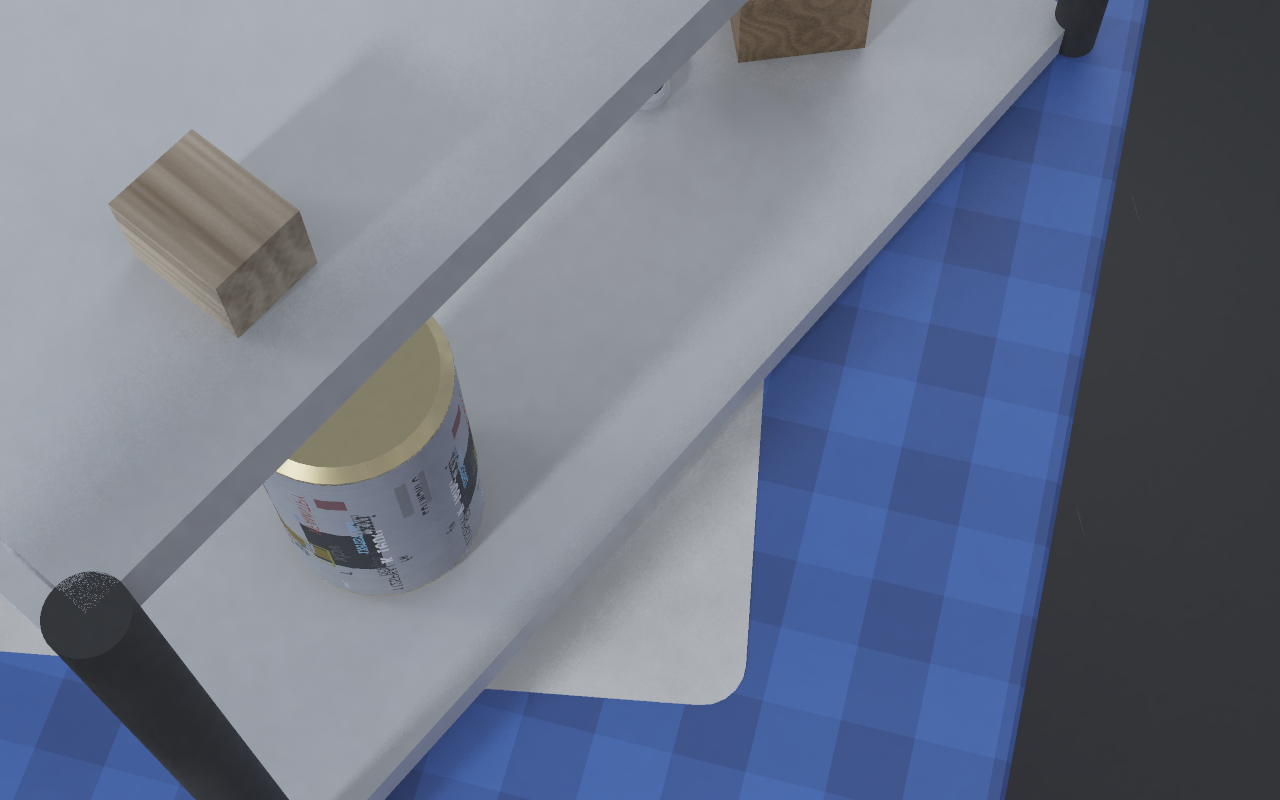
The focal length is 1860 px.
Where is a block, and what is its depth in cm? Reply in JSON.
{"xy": [214, 232], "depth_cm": 42.0}
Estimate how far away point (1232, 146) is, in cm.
172.7
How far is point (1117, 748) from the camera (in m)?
1.479
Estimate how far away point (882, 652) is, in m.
0.685
